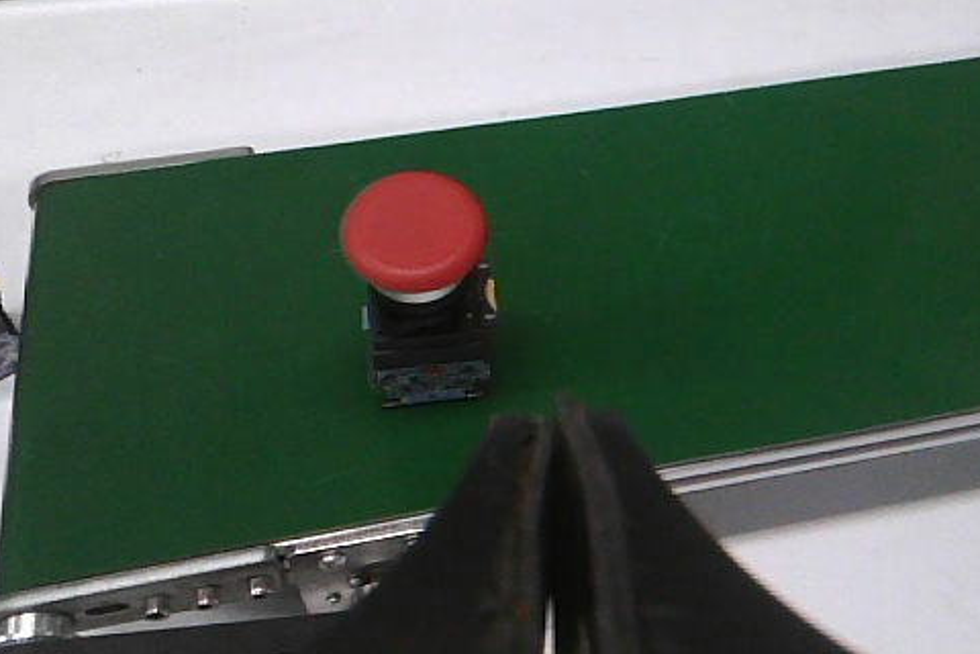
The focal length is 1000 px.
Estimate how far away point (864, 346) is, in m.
0.33
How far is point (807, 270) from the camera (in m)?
0.35
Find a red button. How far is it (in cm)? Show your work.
Position in the image: (415, 236)
Edges: (367, 281), (462, 185)
Size in the image = √((462 − 367)² + (281 − 185)²) = 135 px
Real size ≈ 3.7 cm
Depth = focal length × real size ÷ size in the image = 1000 × 3.7 ÷ 135 = 27.4 cm
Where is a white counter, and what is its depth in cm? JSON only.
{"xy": [503, 31], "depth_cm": 51.0}
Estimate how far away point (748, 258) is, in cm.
35.0
